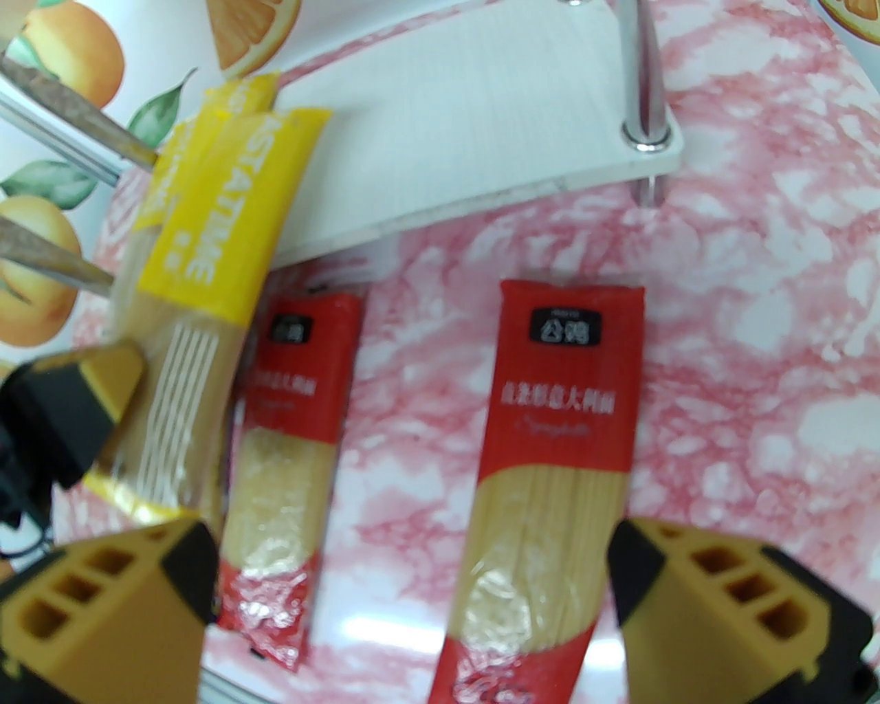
Operator: how far is the red pack @ <556, 425> in front of gripper along the direction its pointing
No need to be exact.
Robot: 5 inches
Operator: Does the direction the gripper faces take it within 1.6 inches of the red pack @ <556, 425>? True or false?
Robot: False
